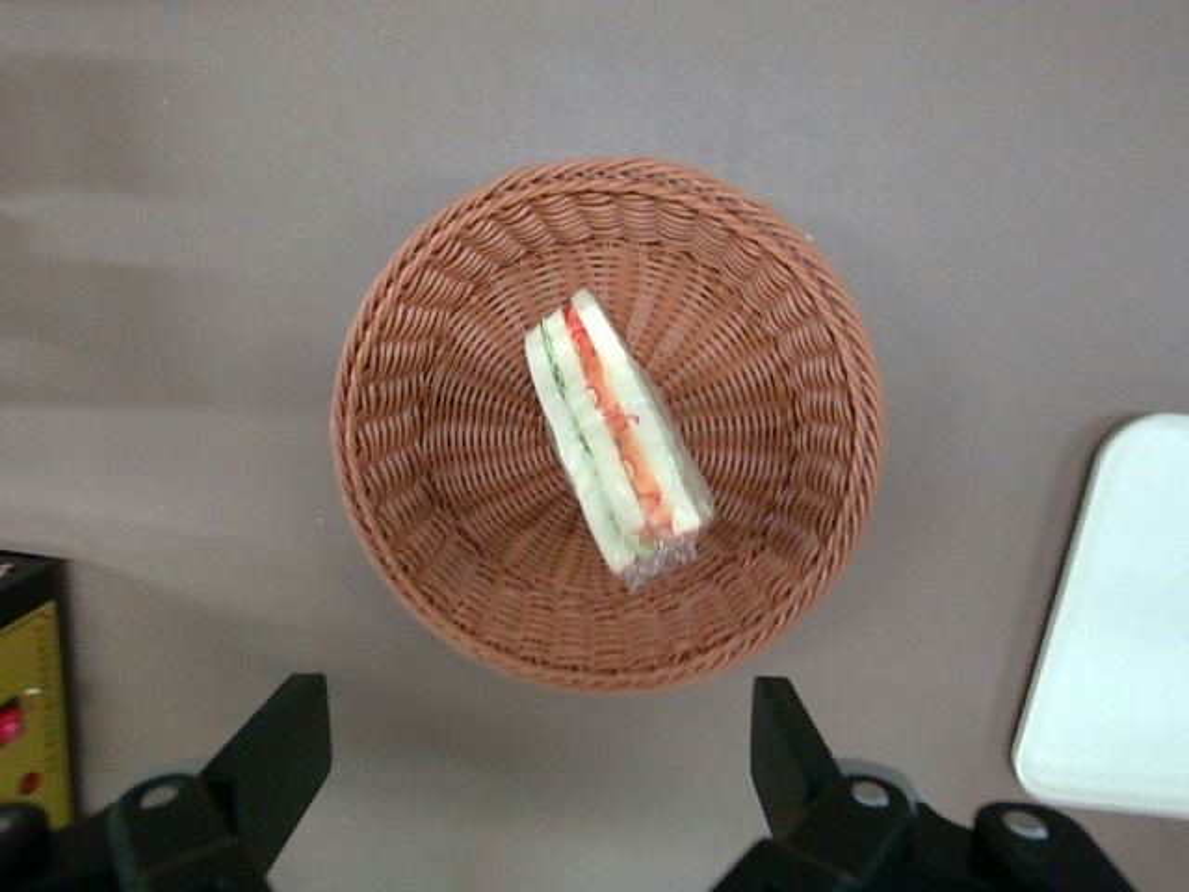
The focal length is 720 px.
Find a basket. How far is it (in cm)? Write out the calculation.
Location: (732, 311)
Endpoints: (333, 424), (881, 424)
Size in pixels = 881 - 333 = 548 px
Actual size ≈ 28.8 cm
Distance from the camera = focal length · actual size / size in pixels = 720 · 28.8 / 548 = 37.8 cm
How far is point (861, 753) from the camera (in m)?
0.488
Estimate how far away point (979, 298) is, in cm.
40.8
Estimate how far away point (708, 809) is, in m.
0.504
